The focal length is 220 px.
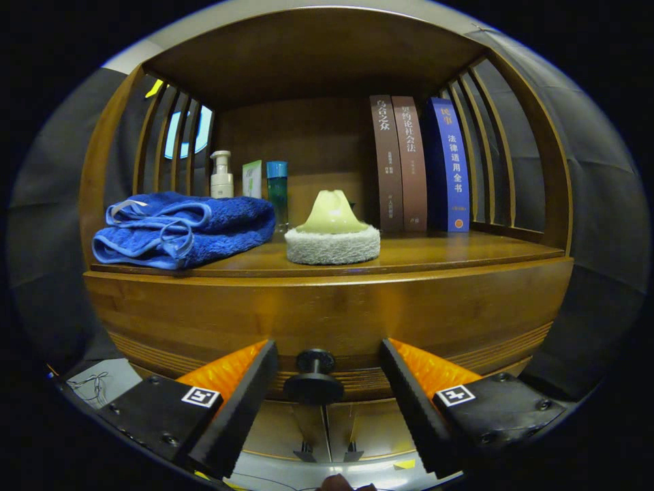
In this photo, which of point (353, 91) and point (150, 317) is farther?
point (353, 91)

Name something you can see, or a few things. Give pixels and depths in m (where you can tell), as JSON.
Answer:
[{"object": "dark round knob", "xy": [314, 377]}, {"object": "white pump bottle", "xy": [221, 176], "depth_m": 0.355}, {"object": "folded blue towel", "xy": [183, 230]}, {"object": "blue-capped bottle", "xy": [277, 191], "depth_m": 0.364}, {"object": "small green-white tube", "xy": [252, 179], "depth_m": 0.369}, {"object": "countertop", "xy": [456, 252], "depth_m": 0.158}]

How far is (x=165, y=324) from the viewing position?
13.0cm

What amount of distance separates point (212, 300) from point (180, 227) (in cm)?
7.1

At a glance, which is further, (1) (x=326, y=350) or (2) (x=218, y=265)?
(2) (x=218, y=265)

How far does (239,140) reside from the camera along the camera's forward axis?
17.36 inches

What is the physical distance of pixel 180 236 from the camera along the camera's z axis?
142 millimetres

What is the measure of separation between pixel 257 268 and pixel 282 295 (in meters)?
0.03

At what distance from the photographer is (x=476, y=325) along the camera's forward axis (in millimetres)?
123

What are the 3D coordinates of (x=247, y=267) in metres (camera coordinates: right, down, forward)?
(-0.054, 0.017, 0.144)

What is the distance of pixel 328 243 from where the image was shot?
14.1 cm

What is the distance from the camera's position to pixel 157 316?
129 mm

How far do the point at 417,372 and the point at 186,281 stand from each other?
153 mm

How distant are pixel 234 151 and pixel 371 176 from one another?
12.60 inches

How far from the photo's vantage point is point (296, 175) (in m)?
0.46

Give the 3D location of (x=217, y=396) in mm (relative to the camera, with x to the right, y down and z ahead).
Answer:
(-44, 67, 60)

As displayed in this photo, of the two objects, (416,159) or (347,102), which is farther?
(347,102)

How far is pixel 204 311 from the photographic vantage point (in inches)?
4.95
